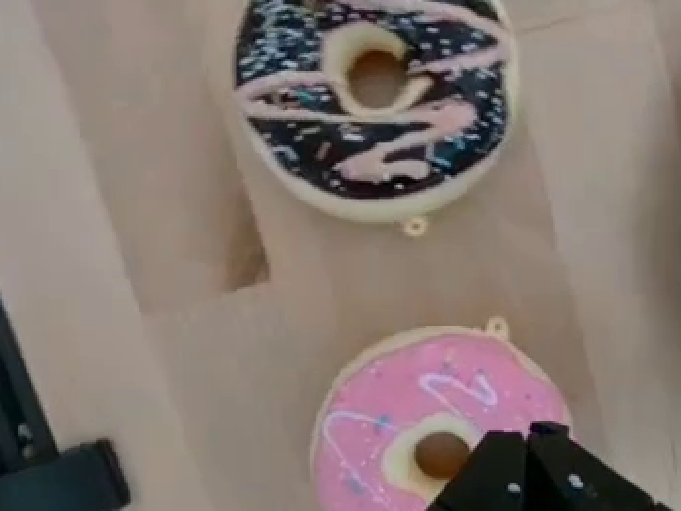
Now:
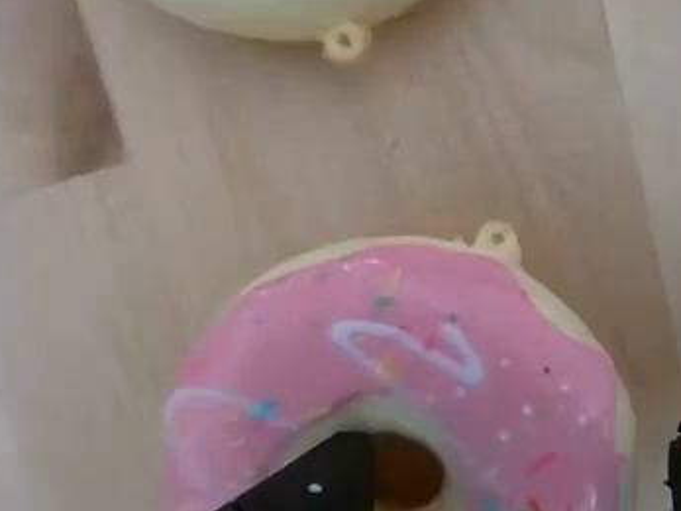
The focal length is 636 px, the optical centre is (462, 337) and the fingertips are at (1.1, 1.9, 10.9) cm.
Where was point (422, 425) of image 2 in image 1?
[465, 428]
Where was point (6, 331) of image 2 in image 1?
[189, 382]
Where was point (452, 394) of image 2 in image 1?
[481, 411]
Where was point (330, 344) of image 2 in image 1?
[418, 387]
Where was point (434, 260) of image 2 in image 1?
[470, 341]
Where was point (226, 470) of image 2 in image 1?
[361, 455]
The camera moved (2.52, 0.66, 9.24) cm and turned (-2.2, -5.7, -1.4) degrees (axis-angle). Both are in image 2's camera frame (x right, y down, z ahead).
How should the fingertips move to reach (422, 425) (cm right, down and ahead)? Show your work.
Match in image 1: (465, 428)
Lens distortion: small
Without the rotation = (465, 428) rotated by (2.2, 5.7, 1.4) degrees = (526, 404)
Disparity in x = 526 - 422 = 104 px
Pixels from centre = 526 - 462 = 64 px
Depth = (focal length · move right - pixels from centre · move ahead) / disparity = (636 · 2.52 - 64 · 9.24) / 104 = (1602.72 - 591.36) / 104 = 1011.36 / 104 = 9.7 cm
Right of the camera = (x - centre x) · depth / focal length = (422 - 462) · 9.7 / 636 = -0.6 cm
Down from the camera = (y - centre y) · depth / focal length = (425 - 337) · 9.7 / 636 = 1.3 cm
From the fingertips = (right, down, depth) - fingertips = (-0.6, 1.3, 9.7) - (1.1, 1.9, 10.9) = (-1.7, -0.6, -1.2) cm
Would closing now pinch that exact spot? yes
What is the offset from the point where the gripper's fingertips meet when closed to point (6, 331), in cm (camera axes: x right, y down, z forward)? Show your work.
Match in image 1: (189, 382)
Lens distortion: small
Without the rotation = (189, 382) rotated by (2.2, 5.7, 1.4) degrees = (261, 351)
Disparity in x = 261 - 6 = 255 px
Pixels from centre = 261 - 462 = -201 px
Depth = (focal length · move right - pixels from centre · move ahead) / disparity = (636 · 2.52 - (-201) · 9.24) / 255 = (1602.72 - (-1857.24)) / 255 = 3459.96 / 255 = 13.6 cm
Right of the camera ≈ -9.9 cm
Down from the camera ≈ -0.1 cm
From the fingertips = (right, down, depth) - fingertips = (-9.9, -0.1, 13.6) - (1.1, 1.9, 10.9) = (-11.0, -2.0, 2.7) cm
Would closing now pinch that exact spot? no
